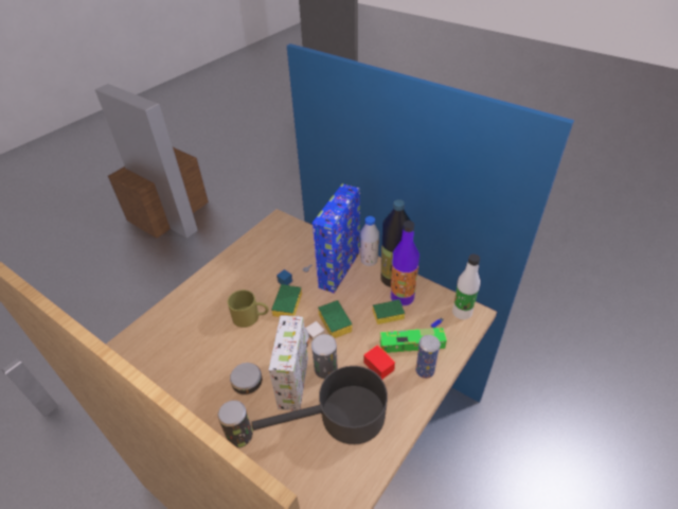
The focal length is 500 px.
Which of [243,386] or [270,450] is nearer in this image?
[270,450]

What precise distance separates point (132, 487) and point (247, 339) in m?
0.955

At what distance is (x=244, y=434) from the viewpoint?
46.83 inches

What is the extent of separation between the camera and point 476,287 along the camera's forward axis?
139.7cm

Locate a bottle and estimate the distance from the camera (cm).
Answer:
[370,243], 159.2 cm

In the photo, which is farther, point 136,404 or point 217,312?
point 217,312

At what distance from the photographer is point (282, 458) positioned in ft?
3.948

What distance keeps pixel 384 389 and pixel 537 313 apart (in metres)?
1.509

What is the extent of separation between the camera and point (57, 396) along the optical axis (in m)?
2.216

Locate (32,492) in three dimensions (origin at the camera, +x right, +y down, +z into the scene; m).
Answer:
(-1.187, 0.920, 1.916)

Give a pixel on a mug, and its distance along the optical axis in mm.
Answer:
(243,302), 1533 mm

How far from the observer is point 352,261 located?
1.657 metres

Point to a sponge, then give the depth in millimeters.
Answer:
(335, 319), 1454 millimeters

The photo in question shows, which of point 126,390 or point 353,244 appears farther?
point 353,244

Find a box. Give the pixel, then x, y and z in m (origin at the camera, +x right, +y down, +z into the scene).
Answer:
(337, 238), at (-0.005, -0.048, 1.459)

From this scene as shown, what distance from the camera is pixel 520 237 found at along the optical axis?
1490 mm

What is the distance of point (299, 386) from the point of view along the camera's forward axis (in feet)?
4.129

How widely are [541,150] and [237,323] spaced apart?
98.0cm

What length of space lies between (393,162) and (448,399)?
3.630 ft

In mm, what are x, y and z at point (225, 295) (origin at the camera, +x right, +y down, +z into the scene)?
(-365, 131, 1589)

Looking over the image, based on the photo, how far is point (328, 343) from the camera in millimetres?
1296
